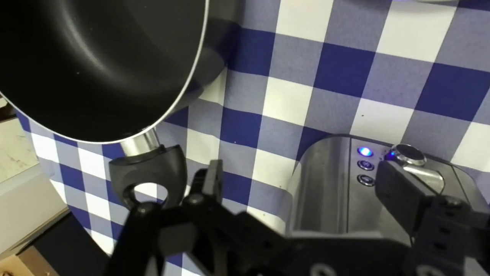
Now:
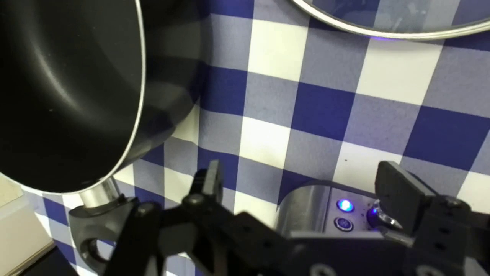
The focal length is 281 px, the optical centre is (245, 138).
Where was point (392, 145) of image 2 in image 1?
[405, 100]
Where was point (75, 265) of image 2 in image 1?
[89, 230]
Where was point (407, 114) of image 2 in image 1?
[421, 70]
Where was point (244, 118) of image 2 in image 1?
[269, 78]
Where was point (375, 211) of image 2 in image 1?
[393, 154]
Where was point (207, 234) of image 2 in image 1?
on the gripper
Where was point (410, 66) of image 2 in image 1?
[427, 26]
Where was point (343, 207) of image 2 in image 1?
[363, 153]
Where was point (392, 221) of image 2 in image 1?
[408, 159]
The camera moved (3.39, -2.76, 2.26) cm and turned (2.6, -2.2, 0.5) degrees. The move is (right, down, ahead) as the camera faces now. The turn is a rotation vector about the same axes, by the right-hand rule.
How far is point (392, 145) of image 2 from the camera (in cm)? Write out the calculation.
Match in image 1: (405, 100)
Lens distortion: small
With the camera's turn undone = (405, 100) rotated by (-2.6, 2.2, -0.5) degrees = (418, 111)
Parallax in y = 111 - 145 = -34 px
Pixels from centre = 111 - 138 = -27 px
Depth = (focal length * move down - pixels from centre * move ahead) / parallax = (281 * (-2.76) - (-27) * 2.26) / (-34) = (-775.56 - (-61.02)) / (-34) = -714.54 / (-34) = 21.0 cm
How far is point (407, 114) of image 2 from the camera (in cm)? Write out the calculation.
Match in image 1: (421, 70)
Lens distortion: small
With the camera's turn undone = (421, 70) rotated by (-2.6, 2.2, -0.5) degrees = (434, 80)
Parallax in y = 80 - 114 = -34 px
Pixels from centre = 80 - 138 = -58 px
Depth = (focal length * move down - pixels from centre * move ahead) / parallax = (281 * (-2.76) - (-58) * 2.26) / (-34) = (-775.56 - (-131.08)) / (-34) = -644.48 / (-34) = 19.0 cm
